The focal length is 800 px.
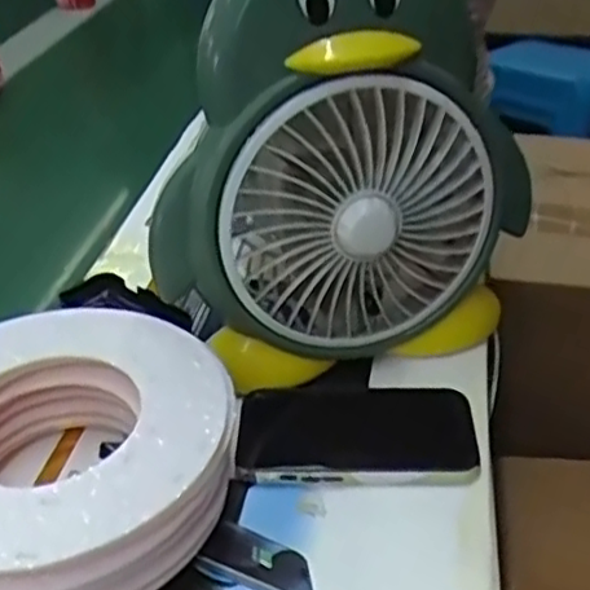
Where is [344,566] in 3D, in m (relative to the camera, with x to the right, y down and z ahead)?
(0.027, 0.149, 0.442)

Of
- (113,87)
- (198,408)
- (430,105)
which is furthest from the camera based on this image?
(113,87)

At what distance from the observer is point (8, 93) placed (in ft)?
4.18

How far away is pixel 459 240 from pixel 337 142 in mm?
116

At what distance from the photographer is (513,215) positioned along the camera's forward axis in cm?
56.9

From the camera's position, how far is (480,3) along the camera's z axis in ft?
2.47

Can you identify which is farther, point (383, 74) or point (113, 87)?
point (113, 87)

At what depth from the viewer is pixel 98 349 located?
48.8 centimetres

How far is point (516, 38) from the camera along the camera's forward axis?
5.742ft

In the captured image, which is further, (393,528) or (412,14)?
(412,14)

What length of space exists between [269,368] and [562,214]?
21.13 inches

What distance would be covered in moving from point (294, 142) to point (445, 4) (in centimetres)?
15.1

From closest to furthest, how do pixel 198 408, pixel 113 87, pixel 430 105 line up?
pixel 198 408 < pixel 430 105 < pixel 113 87

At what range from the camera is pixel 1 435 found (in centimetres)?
51.3

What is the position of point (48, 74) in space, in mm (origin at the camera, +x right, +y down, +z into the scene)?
(-416, -373, 1373)

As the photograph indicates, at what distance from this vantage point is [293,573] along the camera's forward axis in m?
0.44

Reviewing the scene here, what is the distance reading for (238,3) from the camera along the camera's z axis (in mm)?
474

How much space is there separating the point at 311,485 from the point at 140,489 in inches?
4.89

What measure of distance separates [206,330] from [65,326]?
142 mm

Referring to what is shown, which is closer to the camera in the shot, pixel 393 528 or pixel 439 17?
pixel 393 528

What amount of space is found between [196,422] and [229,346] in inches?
5.14

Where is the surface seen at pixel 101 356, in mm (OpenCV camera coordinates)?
(-115, 37, 484)

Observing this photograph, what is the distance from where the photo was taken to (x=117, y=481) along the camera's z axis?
0.41 meters
